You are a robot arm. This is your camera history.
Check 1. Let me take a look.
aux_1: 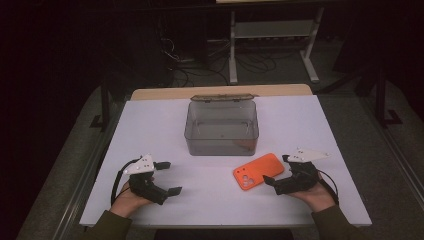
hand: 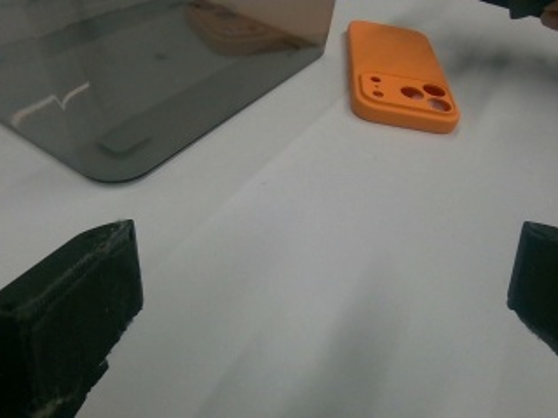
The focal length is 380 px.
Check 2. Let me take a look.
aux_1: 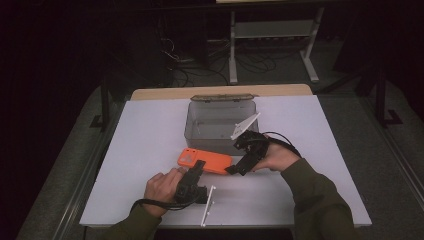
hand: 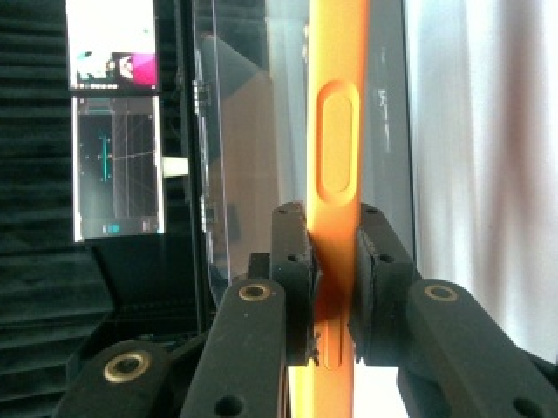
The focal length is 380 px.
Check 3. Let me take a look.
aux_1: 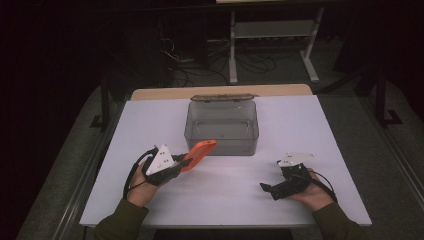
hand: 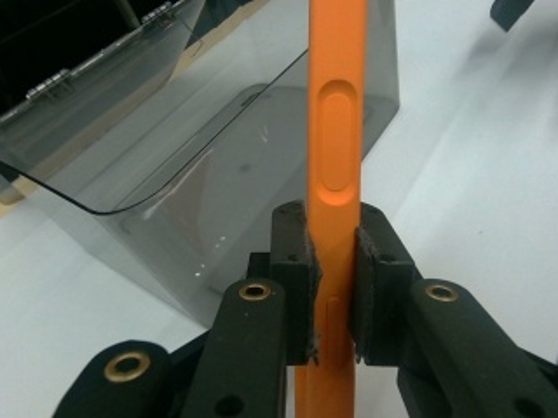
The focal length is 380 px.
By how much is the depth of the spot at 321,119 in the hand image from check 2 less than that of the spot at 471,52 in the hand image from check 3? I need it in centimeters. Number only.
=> 23.2
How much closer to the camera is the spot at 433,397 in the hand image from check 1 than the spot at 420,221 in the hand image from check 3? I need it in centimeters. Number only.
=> 7.8
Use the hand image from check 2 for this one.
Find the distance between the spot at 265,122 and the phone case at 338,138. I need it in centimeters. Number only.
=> 9.3
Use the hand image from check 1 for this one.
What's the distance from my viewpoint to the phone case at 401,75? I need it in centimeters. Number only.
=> 27.7
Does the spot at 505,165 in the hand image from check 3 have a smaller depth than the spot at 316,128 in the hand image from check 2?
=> no
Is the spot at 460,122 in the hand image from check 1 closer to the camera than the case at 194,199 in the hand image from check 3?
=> no
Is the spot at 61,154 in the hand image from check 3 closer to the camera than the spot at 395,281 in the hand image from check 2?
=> no
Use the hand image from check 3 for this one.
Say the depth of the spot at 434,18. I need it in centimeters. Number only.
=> 37.6
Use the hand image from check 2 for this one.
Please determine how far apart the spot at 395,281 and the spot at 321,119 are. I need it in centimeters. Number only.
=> 3.8
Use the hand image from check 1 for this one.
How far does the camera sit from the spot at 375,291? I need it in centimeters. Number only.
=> 16.4
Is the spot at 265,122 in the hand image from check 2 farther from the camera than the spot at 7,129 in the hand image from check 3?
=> no
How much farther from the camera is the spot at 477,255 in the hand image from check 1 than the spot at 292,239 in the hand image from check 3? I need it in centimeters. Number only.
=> 9.7
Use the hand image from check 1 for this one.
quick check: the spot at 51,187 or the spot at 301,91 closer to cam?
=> spot at 51,187
